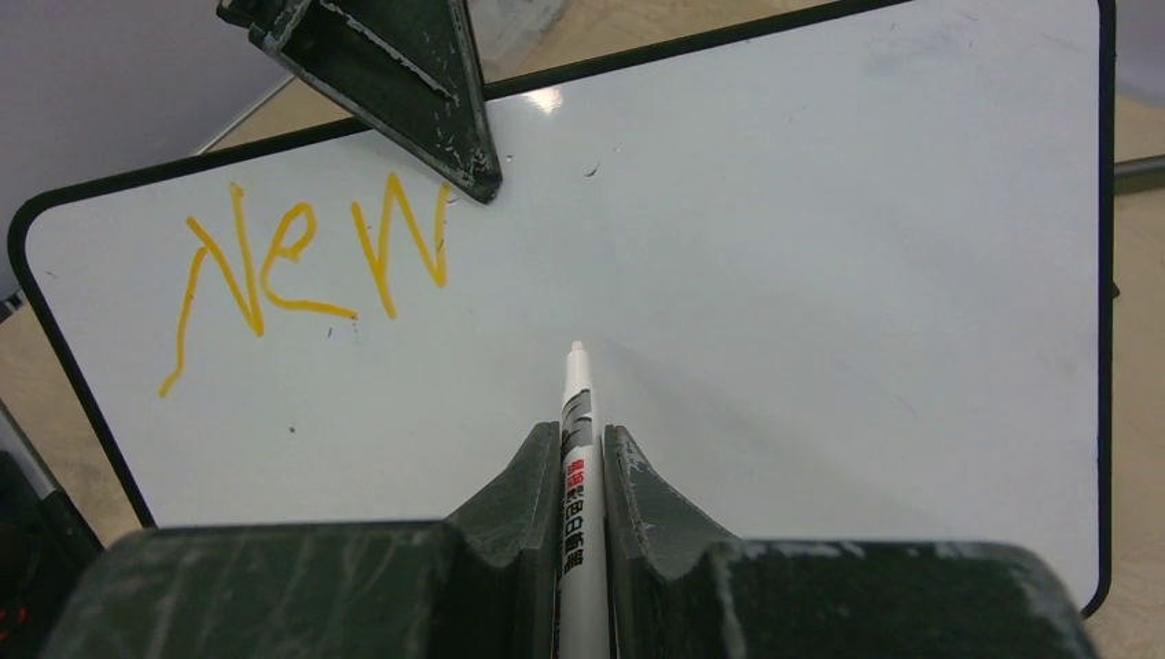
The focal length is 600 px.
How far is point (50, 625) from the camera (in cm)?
37.1
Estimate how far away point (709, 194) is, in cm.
22.5
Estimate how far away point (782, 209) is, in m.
0.227
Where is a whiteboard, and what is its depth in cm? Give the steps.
Position in the image: (794, 216)
Endpoints: (35, 289), (1103, 302)
Size in pixels = √((1103 - 35)² + (302 - 289)²) = 1068 px
True size ≈ 41.3 cm
Depth = focal length × true size / size in pixels = 600 × 41.3 / 1068 = 23.2 cm
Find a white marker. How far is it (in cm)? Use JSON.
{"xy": [580, 419], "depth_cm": 13.7}
